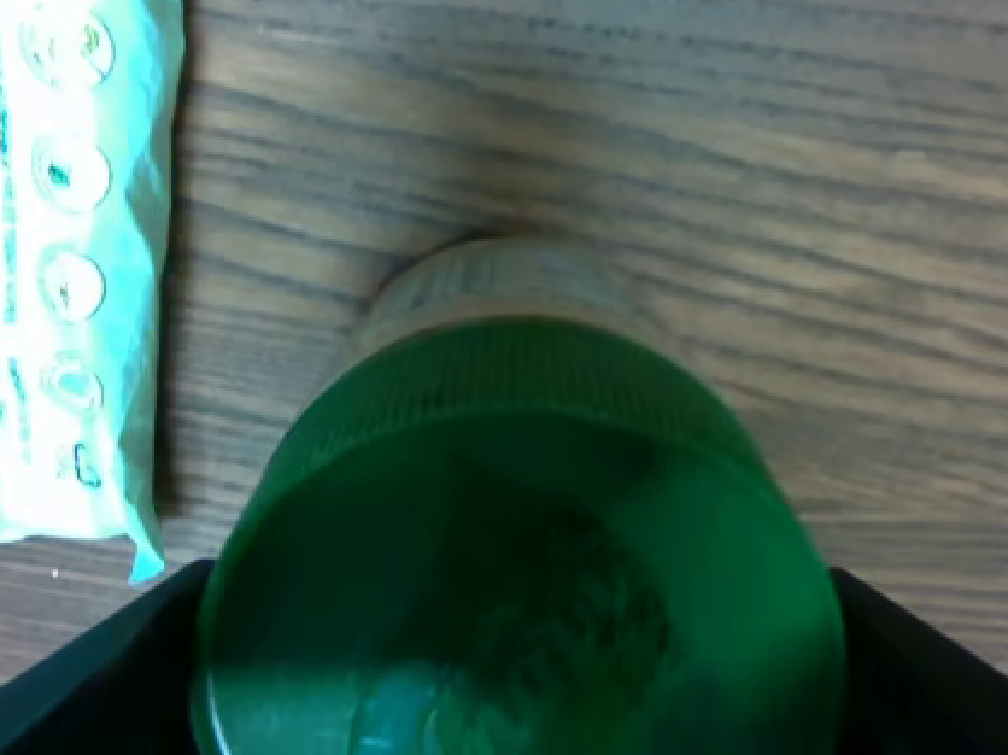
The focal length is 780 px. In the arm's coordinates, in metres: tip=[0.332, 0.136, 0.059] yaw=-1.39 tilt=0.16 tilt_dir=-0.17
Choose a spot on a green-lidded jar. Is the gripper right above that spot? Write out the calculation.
Green-lidded jar: pixel (519, 577)
Going straight down, the gripper lands at: (524, 604)
Offset right in the picture ≈ -0.002 m
Offset up in the picture ≈ 0.018 m
Picture right, in the arm's axes = (cos(yaw), sin(yaw)) = (cos(-1.39), sin(-1.39)) = (0.180, -0.984)
Picture up, in the arm's axes = (-sin(yaw), cos(yaw)) = (0.984, 0.180)
Move = offset right × picture right + offset up × picture up = -0.002 × (0.180, -0.984) + 0.018 × (0.984, 0.180) = (0.017, 0.005) m
Target = tip + move = (0.332, 0.136) + (0.017, 0.005) = (0.349, 0.141) m
Distance to move = √(0.017² + 0.005²) = 0.018 m
Lined up (within 0.02 m)? 0.018 < 0.02, so yes
